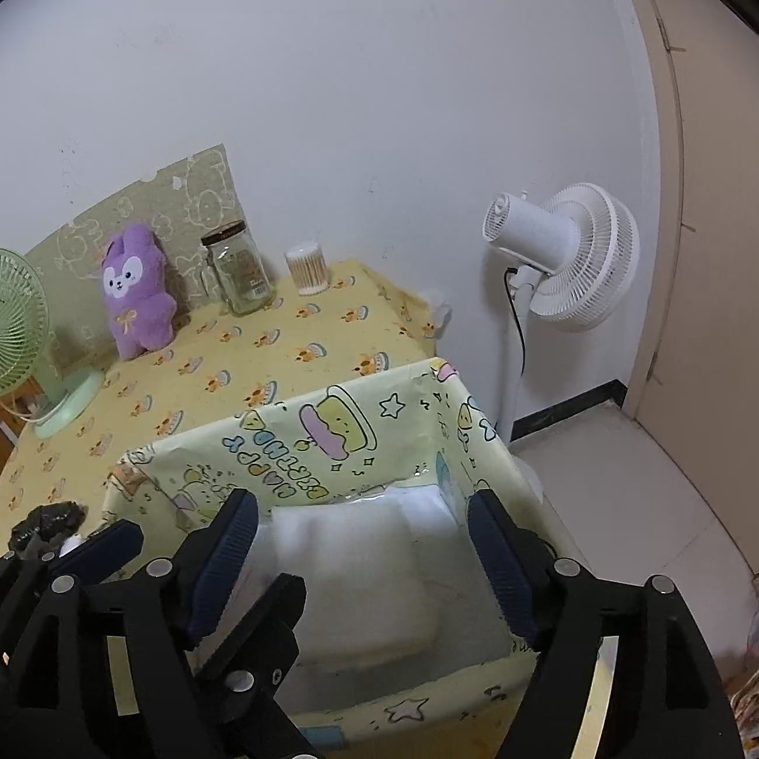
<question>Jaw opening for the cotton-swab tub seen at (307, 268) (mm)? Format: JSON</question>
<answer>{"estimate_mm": 57}</answer>
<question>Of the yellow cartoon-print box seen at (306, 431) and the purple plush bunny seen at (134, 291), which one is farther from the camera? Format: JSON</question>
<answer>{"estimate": "purple plush bunny"}</answer>
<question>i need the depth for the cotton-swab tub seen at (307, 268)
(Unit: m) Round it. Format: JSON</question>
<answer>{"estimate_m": 0.51}</answer>
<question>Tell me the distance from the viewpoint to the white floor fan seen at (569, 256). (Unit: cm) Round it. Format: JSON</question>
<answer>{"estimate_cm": 49}</answer>
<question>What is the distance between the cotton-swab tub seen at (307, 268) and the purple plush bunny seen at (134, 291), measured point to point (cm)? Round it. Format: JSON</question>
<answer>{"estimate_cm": 29}</answer>
